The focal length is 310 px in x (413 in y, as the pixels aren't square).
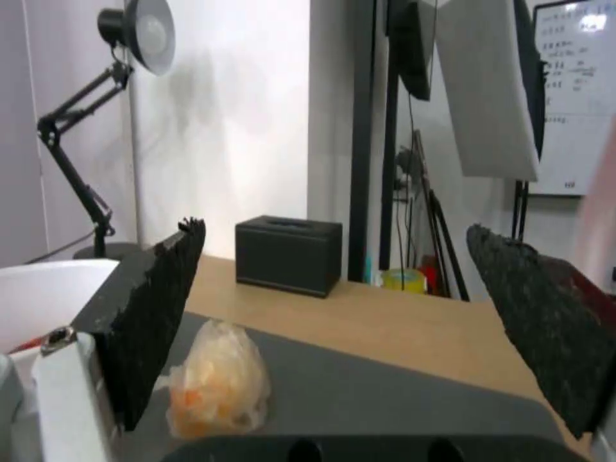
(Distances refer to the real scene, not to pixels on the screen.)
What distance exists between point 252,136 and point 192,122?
18.1 cm

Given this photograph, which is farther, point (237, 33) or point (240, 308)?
point (237, 33)

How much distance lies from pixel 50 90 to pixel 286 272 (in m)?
0.870

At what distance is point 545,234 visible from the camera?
93.11 inches

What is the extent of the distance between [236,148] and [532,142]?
1248mm

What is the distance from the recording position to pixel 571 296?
3.13 inches

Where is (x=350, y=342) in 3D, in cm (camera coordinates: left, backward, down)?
(-6.0, -47.3, 12.8)

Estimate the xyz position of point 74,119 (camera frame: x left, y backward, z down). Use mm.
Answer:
(536, -701, -190)

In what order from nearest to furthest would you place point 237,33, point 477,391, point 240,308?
1. point 477,391
2. point 240,308
3. point 237,33

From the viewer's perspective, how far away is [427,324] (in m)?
0.530

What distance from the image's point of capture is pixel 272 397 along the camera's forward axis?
365mm

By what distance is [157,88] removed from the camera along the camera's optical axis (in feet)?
2.742

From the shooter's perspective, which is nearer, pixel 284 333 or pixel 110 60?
pixel 284 333

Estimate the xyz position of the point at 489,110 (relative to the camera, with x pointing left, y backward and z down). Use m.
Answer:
(-0.828, -1.427, -0.416)

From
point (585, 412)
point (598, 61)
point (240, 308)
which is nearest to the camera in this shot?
point (585, 412)

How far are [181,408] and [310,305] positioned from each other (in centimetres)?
30.9

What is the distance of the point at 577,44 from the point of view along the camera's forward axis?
2.012 metres

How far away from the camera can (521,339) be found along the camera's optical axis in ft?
0.314

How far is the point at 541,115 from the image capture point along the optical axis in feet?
4.588

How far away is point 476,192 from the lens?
8.297ft

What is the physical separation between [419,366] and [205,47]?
72.0cm

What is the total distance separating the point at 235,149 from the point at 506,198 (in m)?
2.410
